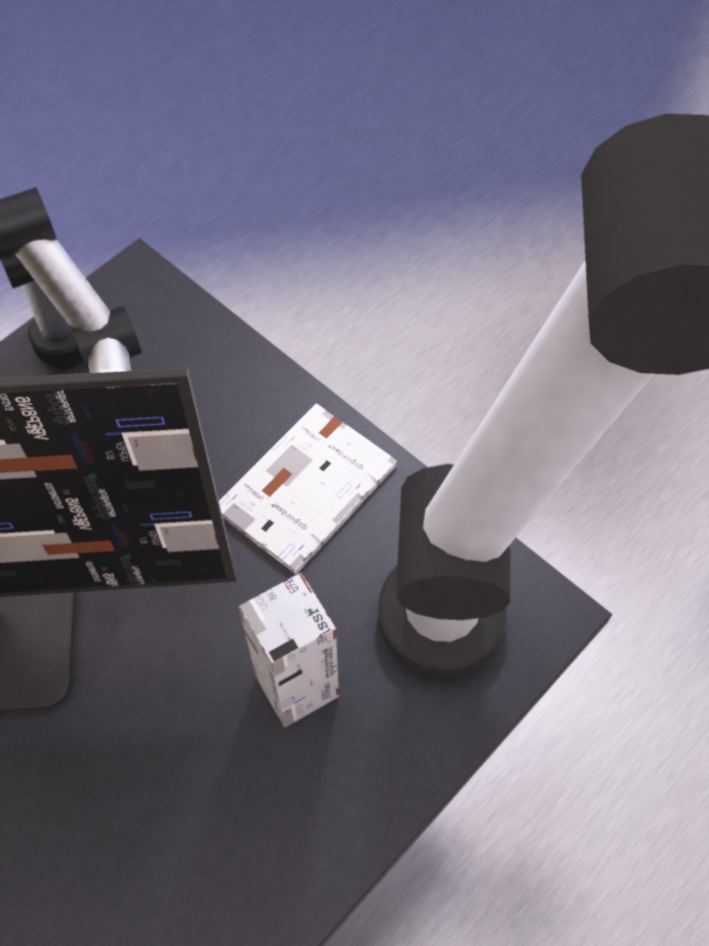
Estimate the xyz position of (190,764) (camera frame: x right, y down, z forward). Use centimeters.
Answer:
(-17.5, 31.1, 116.6)

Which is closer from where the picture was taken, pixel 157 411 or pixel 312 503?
pixel 157 411

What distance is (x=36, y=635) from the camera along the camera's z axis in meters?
1.226

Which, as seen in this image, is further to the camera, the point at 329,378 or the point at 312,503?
the point at 329,378

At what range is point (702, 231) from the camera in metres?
0.620

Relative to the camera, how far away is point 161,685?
1208mm

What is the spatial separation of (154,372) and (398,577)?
0.357 metres

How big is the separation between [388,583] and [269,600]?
0.752ft

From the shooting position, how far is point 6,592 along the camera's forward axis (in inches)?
43.86

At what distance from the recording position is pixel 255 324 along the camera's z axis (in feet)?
8.201

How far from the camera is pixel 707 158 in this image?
647mm

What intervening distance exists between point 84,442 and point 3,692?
1.478ft

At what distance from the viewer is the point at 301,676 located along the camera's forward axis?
42.43 inches

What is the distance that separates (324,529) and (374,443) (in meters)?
0.140

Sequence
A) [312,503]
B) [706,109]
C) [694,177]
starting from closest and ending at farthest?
[694,177]
[312,503]
[706,109]

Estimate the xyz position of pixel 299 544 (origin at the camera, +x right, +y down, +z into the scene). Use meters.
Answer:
(-0.064, 0.084, 1.277)

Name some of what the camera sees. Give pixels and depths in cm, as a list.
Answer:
- book (306, 488): 131.3 cm

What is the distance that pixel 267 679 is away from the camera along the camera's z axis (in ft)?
3.644
